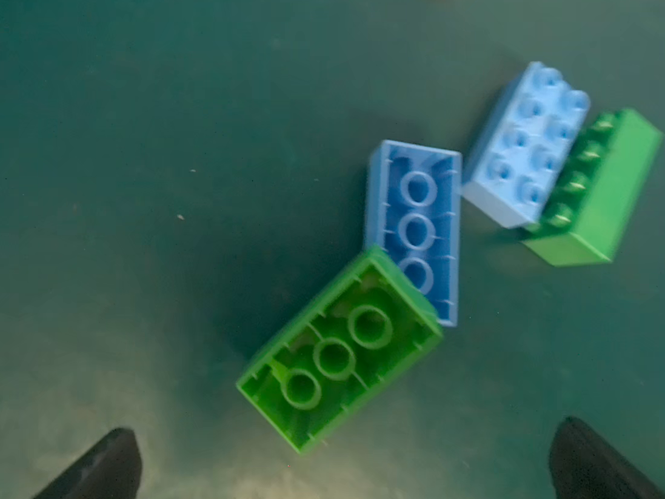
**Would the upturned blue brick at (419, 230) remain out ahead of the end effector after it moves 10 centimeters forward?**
No.

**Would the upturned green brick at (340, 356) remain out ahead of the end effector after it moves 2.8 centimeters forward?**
Yes.

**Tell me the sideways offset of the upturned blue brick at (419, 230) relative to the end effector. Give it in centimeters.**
About 3.3 centimeters to the right.

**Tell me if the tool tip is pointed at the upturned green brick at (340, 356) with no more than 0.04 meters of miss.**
Yes.

